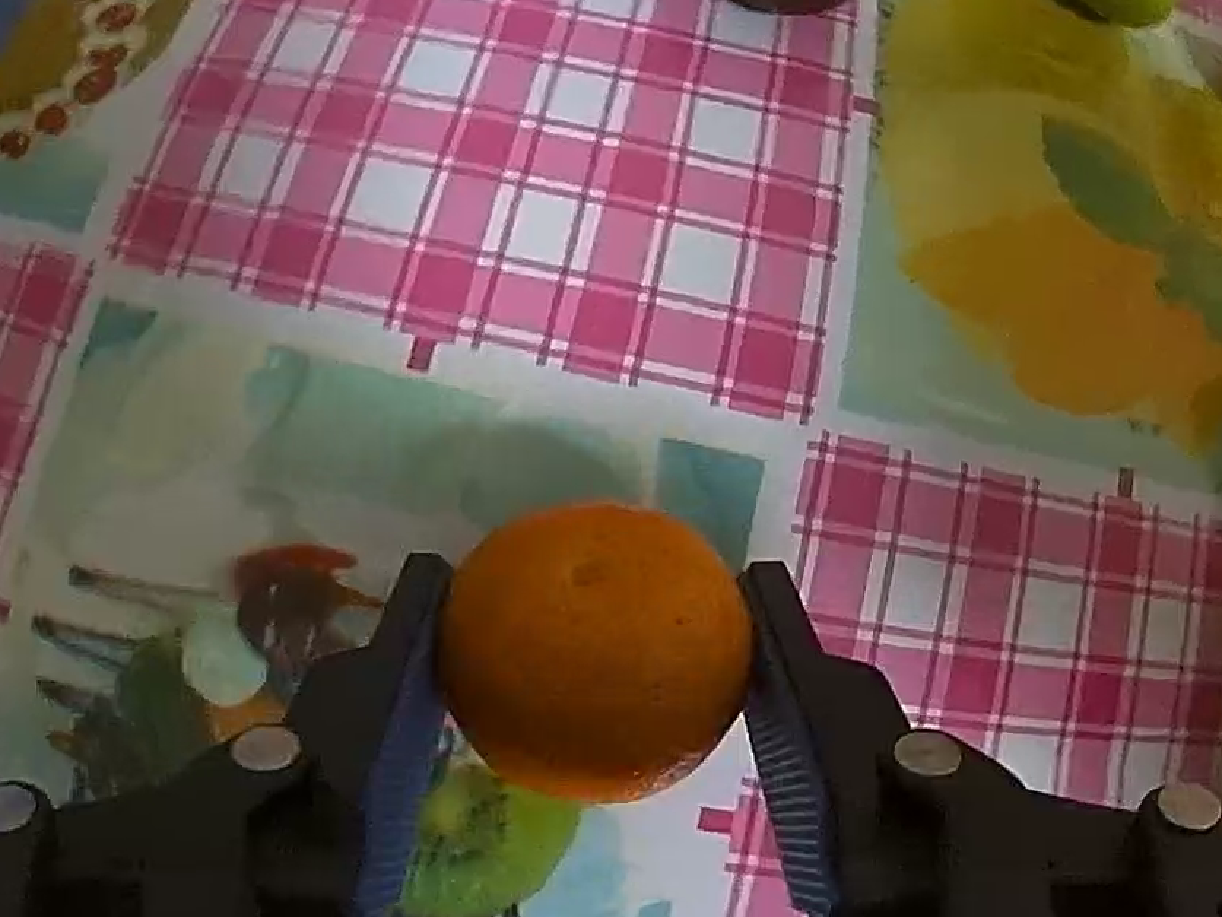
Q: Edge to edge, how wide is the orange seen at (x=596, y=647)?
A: 1.5 in
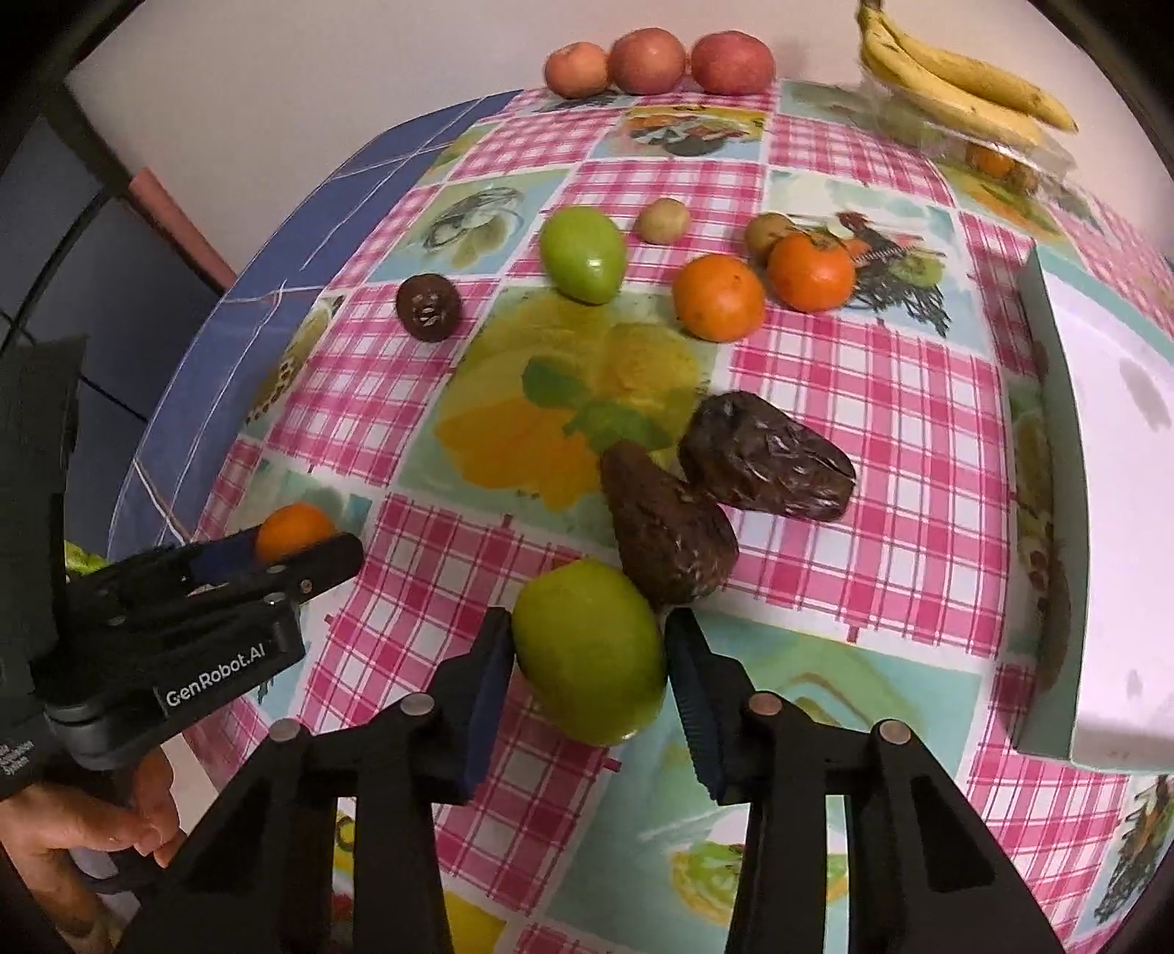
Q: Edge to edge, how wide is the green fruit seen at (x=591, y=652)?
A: 1.4 in
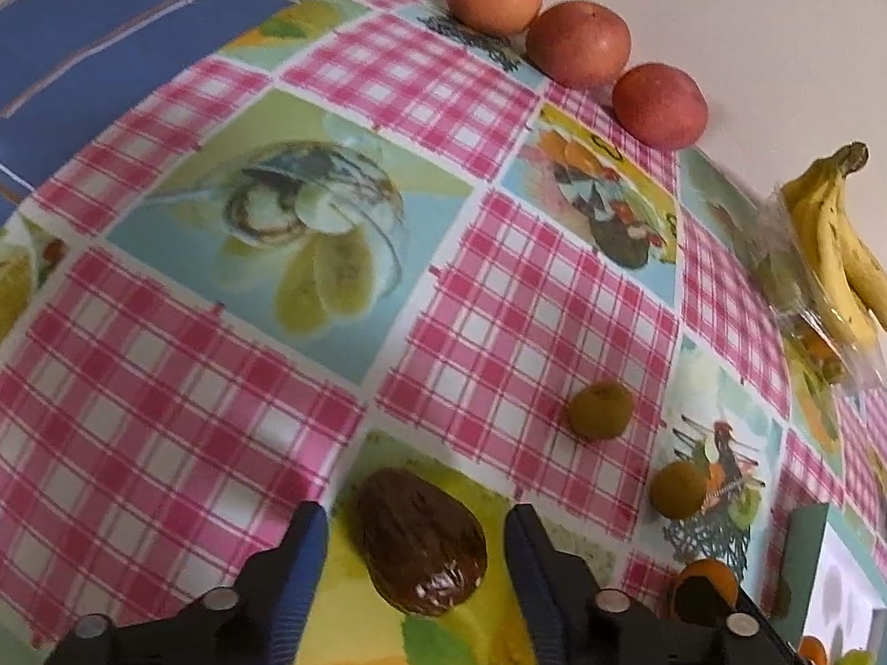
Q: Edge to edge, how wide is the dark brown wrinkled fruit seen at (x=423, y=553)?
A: 1.3 in
